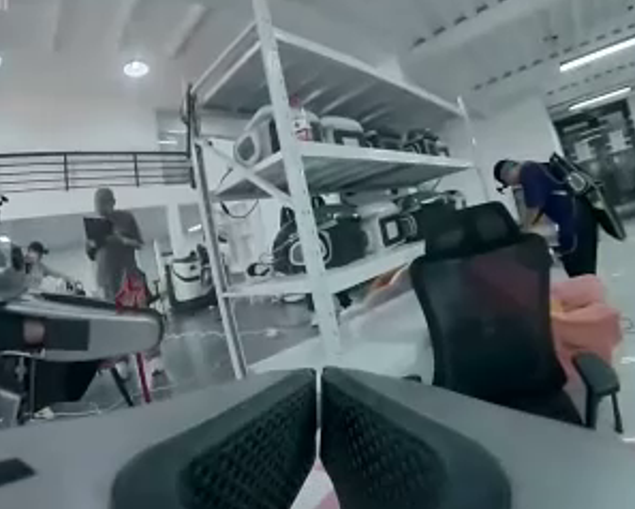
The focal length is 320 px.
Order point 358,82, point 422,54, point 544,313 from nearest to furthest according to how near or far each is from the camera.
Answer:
point 544,313
point 358,82
point 422,54

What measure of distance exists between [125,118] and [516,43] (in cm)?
769.5

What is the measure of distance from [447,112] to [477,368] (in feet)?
6.01

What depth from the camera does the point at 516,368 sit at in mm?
1031

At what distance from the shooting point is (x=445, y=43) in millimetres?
2820

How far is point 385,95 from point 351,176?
0.56 meters

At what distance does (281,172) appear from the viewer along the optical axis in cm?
115.4

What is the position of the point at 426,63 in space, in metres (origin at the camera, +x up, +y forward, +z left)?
(2.300, 3.386, -1.342)

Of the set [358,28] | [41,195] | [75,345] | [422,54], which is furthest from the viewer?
[41,195]

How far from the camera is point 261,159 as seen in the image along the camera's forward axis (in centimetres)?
115.9

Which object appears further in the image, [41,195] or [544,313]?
[41,195]

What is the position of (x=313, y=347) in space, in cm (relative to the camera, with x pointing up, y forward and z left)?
(-45.5, 156.7, 2.1)

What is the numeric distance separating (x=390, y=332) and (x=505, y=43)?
152.32 inches

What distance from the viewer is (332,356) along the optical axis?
0.94 meters

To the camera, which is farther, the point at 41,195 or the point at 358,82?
the point at 41,195

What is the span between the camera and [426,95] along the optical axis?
1.79m

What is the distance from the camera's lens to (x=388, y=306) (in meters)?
2.04

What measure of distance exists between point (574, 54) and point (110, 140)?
8.89 meters

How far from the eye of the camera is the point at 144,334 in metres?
0.21

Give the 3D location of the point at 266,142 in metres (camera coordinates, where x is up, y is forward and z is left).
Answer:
(0.416, 1.144, 0.193)

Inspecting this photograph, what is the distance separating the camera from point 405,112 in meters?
2.01

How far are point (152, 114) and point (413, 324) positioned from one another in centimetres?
795.3

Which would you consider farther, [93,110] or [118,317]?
[93,110]
